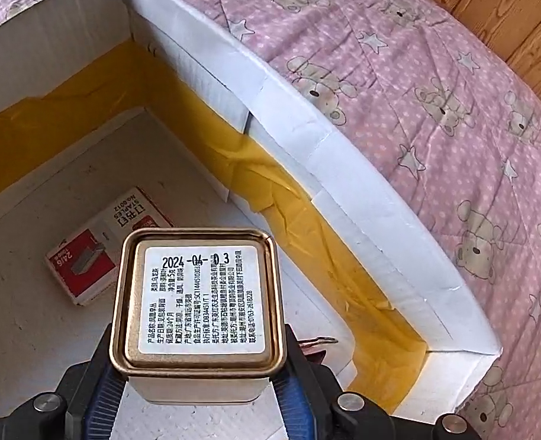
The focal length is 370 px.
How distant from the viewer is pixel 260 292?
0.333ft

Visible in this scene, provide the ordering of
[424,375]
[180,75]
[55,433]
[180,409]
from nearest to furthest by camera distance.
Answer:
1. [55,433]
2. [424,375]
3. [180,75]
4. [180,409]

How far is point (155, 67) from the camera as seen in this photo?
0.174m

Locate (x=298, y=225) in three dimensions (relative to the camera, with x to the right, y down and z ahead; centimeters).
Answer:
(1.3, 0.3, 17.1)

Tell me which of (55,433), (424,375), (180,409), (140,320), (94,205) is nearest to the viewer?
(55,433)

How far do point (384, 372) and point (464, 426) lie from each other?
0.327ft

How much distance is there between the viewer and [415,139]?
0.282m

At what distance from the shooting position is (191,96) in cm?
16.6

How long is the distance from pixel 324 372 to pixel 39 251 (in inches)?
7.34

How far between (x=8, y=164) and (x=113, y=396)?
0.158 m

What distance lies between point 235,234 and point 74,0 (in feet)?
0.414

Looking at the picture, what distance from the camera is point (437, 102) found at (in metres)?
0.304

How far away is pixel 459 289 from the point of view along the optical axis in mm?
109

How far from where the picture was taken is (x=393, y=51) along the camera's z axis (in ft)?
1.029

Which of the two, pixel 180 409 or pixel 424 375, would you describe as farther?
pixel 180 409

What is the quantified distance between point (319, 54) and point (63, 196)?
0.234m

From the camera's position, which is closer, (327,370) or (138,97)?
(327,370)

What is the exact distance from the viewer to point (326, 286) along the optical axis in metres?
0.189

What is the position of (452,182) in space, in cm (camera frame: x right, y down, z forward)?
(15.3, -3.2, 27.6)

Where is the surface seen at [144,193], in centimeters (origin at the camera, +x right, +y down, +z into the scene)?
(-7.5, -1.6, 20.7)

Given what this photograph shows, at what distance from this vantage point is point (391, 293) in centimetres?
14.3

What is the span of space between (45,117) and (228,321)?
0.512ft

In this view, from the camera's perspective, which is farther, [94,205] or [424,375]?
[94,205]
